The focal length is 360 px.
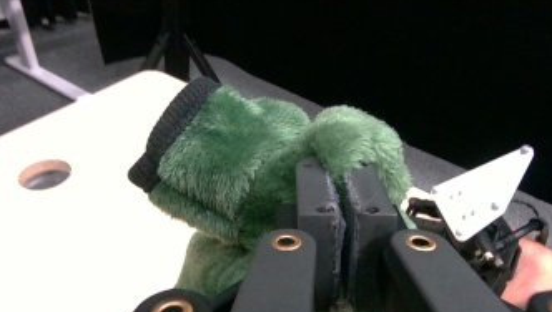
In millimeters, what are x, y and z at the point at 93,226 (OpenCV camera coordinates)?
(-176, 69, 361)

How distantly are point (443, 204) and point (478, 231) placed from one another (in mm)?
33

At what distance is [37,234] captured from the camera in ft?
1.133

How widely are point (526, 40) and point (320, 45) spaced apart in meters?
0.640

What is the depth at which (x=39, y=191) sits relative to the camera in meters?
0.383

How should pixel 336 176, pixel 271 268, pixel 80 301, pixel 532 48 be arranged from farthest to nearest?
pixel 532 48 → pixel 80 301 → pixel 336 176 → pixel 271 268

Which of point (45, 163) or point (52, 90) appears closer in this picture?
point (45, 163)

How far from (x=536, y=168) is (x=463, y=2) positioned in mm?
584

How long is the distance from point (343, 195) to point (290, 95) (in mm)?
1462

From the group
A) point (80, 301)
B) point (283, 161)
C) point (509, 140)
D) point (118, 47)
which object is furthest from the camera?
point (118, 47)

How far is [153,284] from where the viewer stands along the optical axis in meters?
0.324

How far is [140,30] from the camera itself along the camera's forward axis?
1.592m

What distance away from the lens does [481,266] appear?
11.24 inches

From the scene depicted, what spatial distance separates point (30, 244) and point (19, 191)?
73 mm

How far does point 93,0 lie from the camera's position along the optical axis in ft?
4.725

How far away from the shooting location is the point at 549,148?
41.64 inches

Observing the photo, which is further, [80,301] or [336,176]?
[80,301]

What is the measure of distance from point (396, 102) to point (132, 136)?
3.290ft

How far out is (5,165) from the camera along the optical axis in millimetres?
403

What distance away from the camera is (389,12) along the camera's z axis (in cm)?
111.1

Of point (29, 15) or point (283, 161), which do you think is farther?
point (29, 15)

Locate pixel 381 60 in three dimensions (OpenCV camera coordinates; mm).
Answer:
(358, -322, 1203)

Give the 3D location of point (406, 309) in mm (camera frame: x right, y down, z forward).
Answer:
(25, 29, 66)
